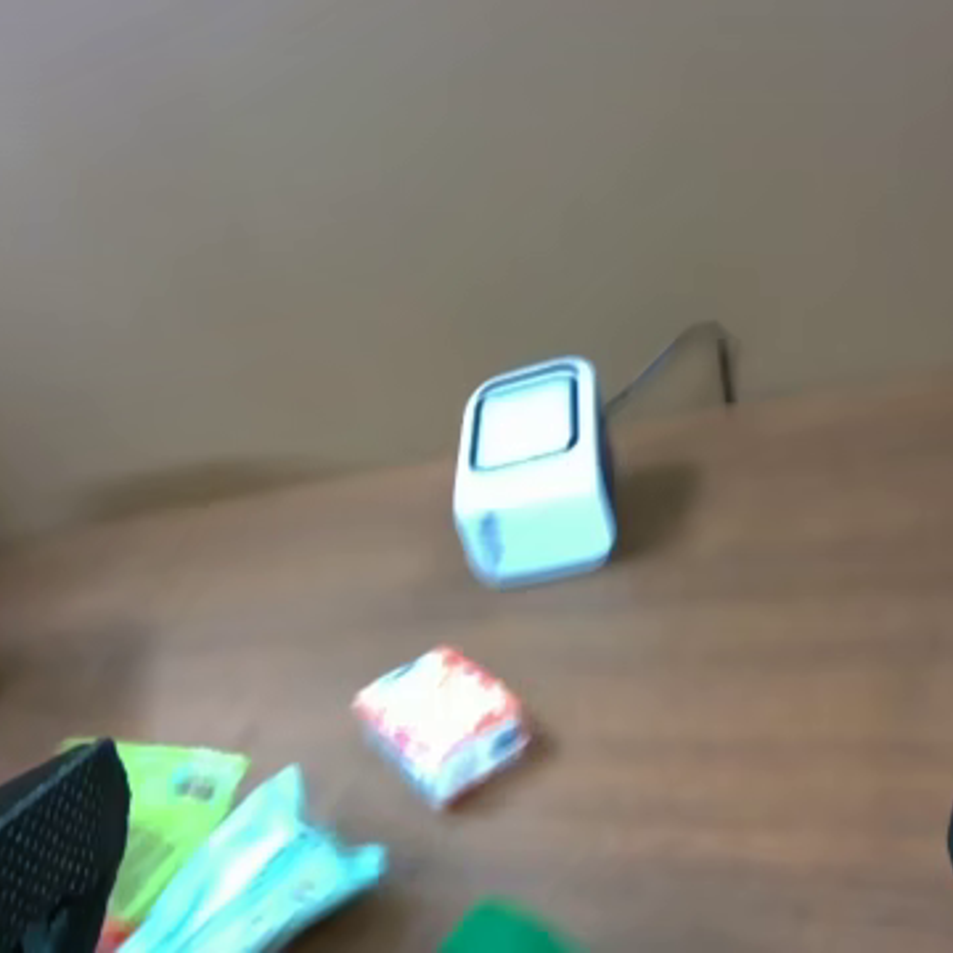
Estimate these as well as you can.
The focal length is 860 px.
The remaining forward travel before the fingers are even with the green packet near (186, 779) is 0.235 metres.
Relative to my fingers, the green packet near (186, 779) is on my left.
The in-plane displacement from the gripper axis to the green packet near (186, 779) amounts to 0.169 metres to the left and 0.228 metres down.
